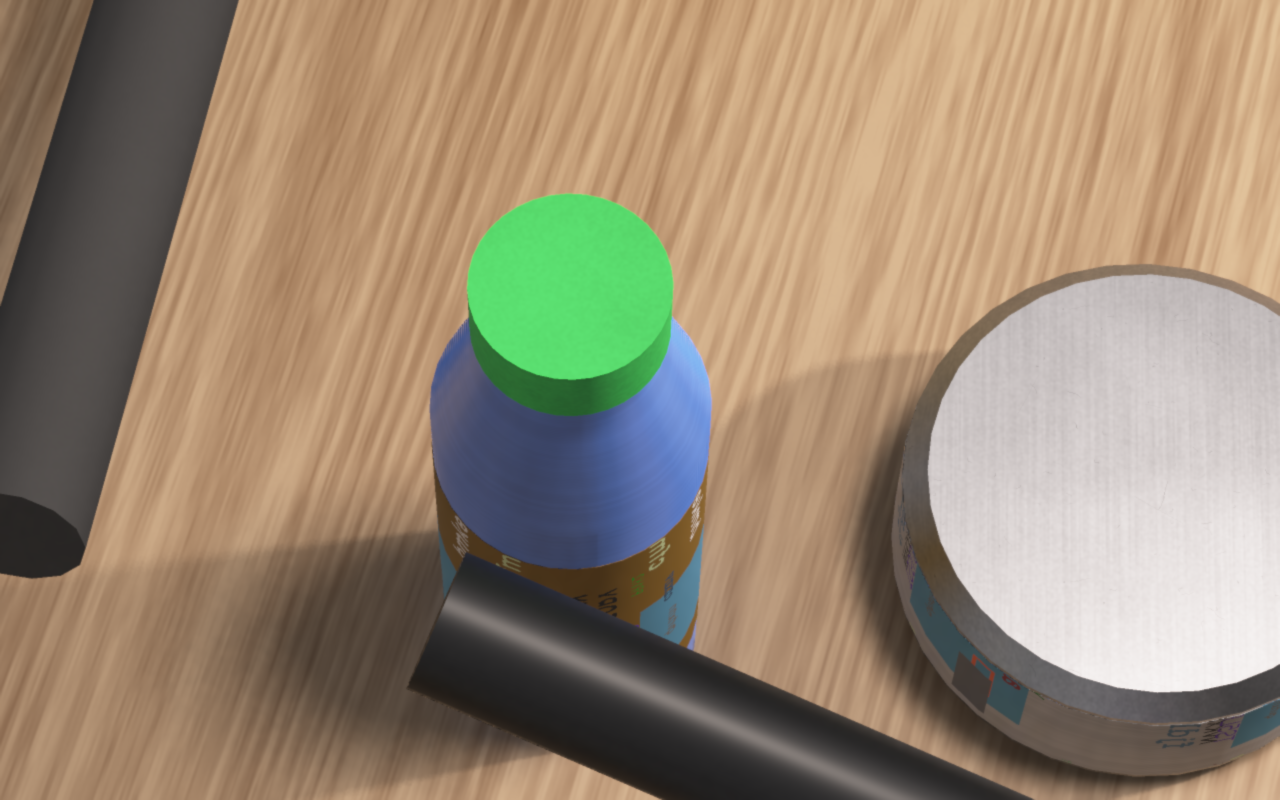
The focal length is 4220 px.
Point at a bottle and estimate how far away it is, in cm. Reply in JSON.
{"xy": [575, 417], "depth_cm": 62.2}
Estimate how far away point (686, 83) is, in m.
0.784
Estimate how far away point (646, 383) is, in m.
0.620
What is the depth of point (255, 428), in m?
0.754
